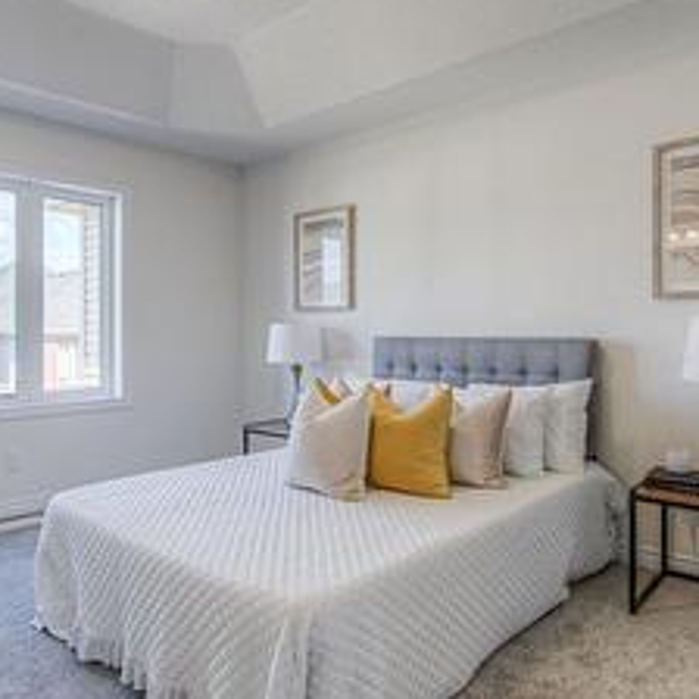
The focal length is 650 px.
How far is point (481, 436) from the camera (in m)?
2.666
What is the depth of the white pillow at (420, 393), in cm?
314.6
